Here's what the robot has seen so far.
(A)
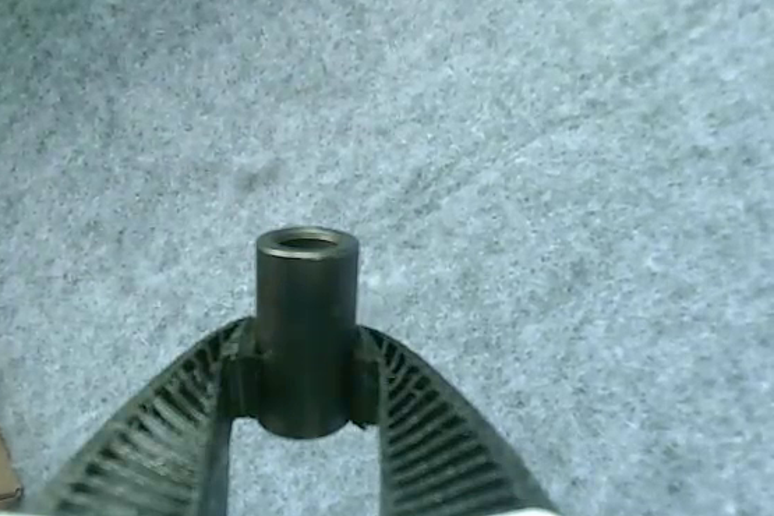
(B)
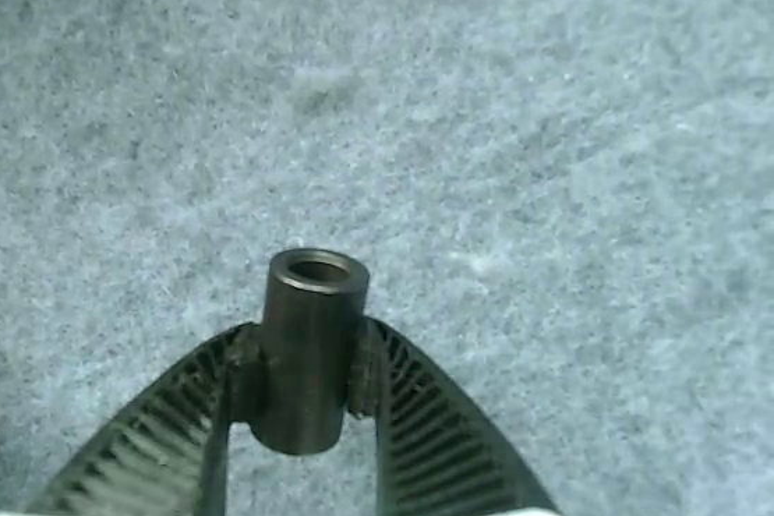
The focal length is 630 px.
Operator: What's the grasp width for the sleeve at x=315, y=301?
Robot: Something like 1.7 cm.
